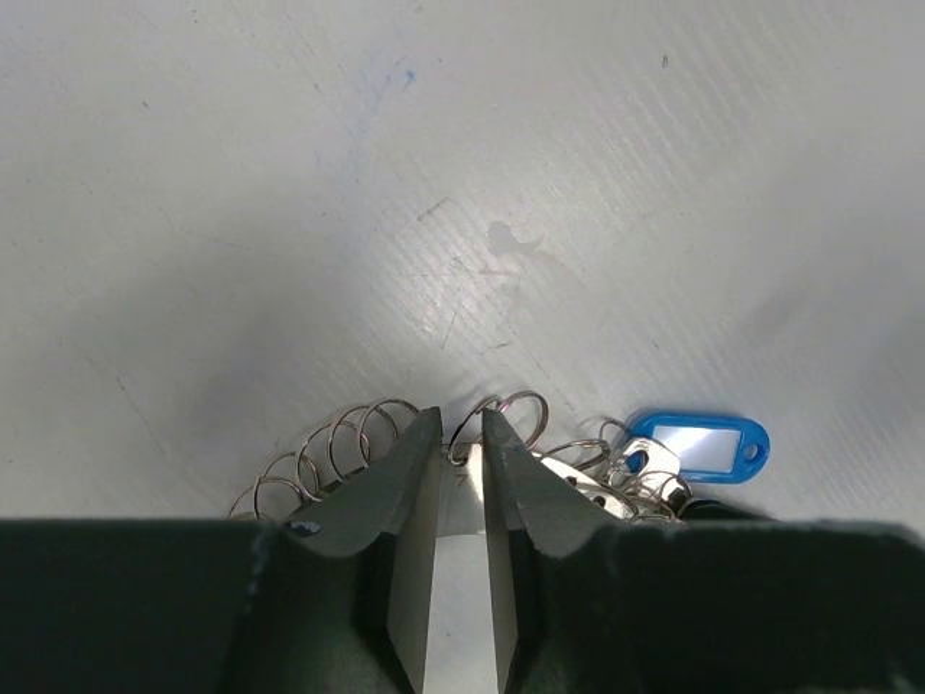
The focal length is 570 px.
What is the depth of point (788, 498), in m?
0.187
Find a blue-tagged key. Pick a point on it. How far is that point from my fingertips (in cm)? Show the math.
Where the fingertips would meet: pixel (459, 421), depth ≈ 14.9 cm
Blue-tagged key: pixel (720, 448), depth ≈ 18.0 cm
Ahead = object depth − fingertip depth = 18.0 − 14.9 = 3.1 cm
Right of the fingertips ≈ 8.3 cm
Down from the fingertips ≈ 1.2 cm
Straight-line distance = √(ahead² + right² + down²) = √(3.1² + 8.3² + 1.2²) = 8.9 cm
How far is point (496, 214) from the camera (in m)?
0.162
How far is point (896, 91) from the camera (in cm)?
18.5
